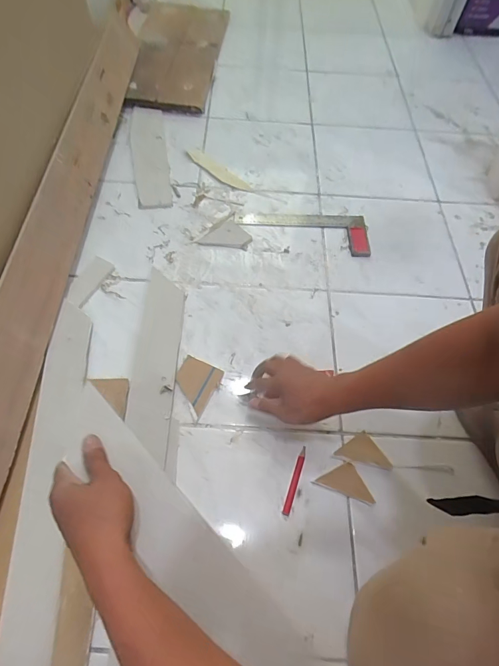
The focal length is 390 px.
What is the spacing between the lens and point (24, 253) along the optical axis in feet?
2.229

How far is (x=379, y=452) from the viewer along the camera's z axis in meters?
0.630

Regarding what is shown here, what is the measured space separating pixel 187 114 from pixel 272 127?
23.4 cm

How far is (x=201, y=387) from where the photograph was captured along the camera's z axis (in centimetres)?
66.4

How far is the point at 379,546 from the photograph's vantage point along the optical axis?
1.837 feet

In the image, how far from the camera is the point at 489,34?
5.023 feet

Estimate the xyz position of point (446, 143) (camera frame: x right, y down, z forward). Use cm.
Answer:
(54.2, -52.3, 109.8)

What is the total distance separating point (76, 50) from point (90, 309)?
33.06 inches

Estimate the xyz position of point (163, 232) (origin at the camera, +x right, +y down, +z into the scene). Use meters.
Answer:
(-0.186, -0.217, 0.847)

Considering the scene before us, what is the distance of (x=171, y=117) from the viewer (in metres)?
1.040

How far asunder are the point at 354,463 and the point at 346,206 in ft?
1.951

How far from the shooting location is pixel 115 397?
63.5 centimetres

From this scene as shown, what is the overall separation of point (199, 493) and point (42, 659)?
27.0 cm

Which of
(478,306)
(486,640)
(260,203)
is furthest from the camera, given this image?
(260,203)

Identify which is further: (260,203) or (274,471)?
(260,203)

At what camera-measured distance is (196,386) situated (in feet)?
2.184

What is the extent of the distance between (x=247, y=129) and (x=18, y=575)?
3.409ft

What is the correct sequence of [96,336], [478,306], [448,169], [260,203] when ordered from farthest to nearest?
[448,169]
[260,203]
[478,306]
[96,336]

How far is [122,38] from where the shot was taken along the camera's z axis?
1079mm

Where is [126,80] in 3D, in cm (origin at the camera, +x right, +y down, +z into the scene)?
(-32.1, -65.8, 102.0)

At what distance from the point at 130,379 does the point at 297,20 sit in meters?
1.373

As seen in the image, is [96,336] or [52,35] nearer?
[96,336]

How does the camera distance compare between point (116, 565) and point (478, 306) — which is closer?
point (116, 565)
